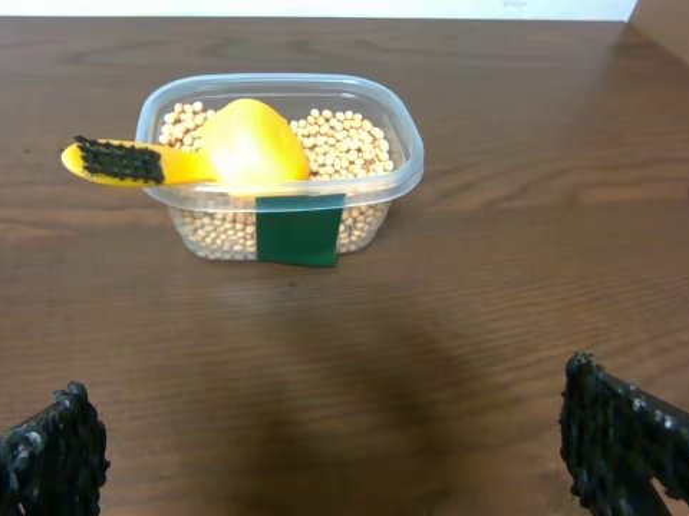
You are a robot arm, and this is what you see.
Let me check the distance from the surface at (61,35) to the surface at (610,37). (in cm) 65.5
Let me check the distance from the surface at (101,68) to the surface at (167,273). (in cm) 27.4
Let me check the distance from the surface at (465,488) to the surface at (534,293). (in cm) 13.5
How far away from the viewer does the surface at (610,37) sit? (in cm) 61.2
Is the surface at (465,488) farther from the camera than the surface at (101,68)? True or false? false
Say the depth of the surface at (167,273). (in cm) 27.6
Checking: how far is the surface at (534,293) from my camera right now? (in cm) 30.1
